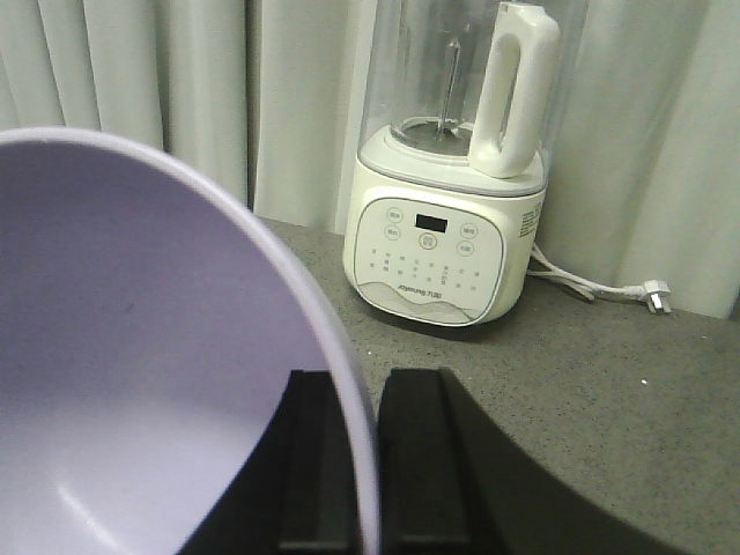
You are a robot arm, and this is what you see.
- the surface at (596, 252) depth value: 70.7 cm
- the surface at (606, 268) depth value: 71.3 cm
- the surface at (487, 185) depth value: 53.3 cm
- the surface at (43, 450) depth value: 15.8 cm
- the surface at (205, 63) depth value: 74.4 cm
